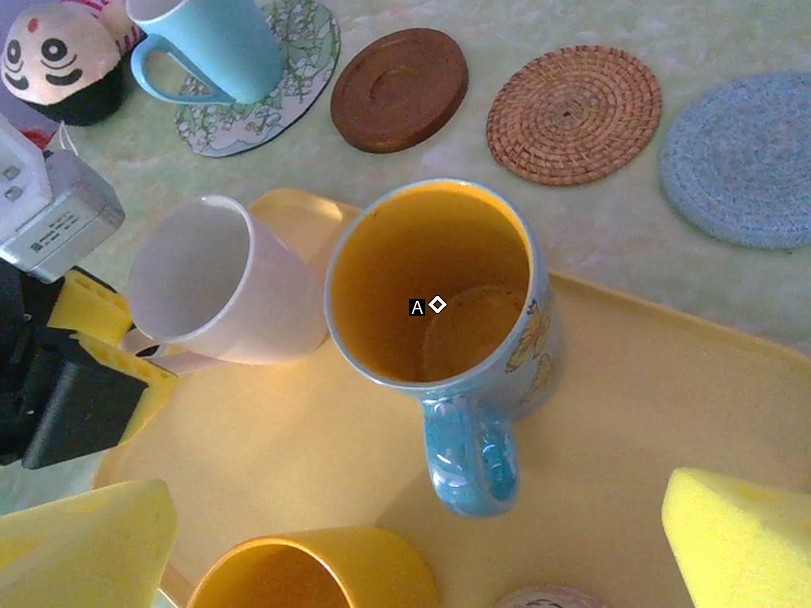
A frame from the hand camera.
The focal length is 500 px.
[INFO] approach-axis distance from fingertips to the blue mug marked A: 19 cm.
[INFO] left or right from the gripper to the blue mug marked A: Right.
